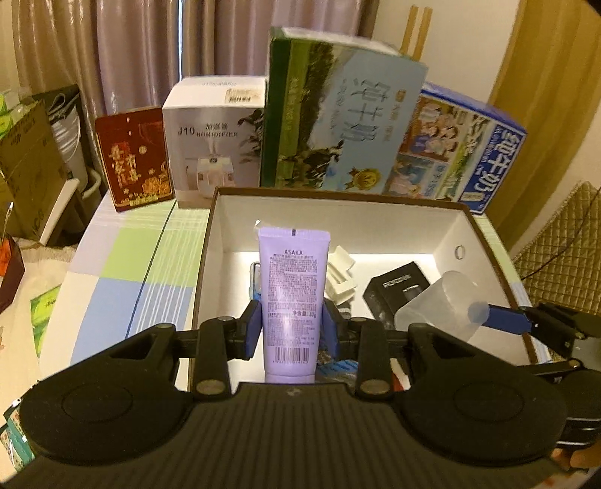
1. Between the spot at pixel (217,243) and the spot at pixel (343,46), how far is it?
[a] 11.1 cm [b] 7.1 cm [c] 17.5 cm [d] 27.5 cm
d
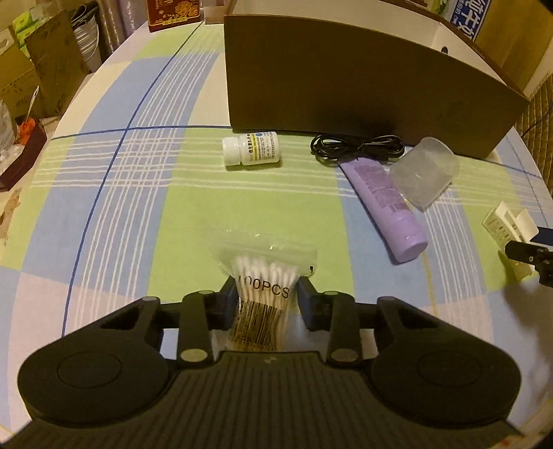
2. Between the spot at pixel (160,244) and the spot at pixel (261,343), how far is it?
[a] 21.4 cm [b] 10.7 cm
b
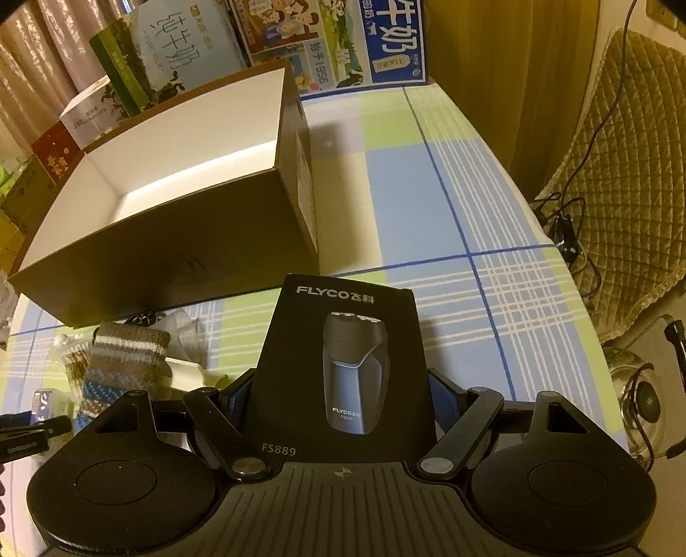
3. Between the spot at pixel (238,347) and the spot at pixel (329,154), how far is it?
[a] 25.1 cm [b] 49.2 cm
a
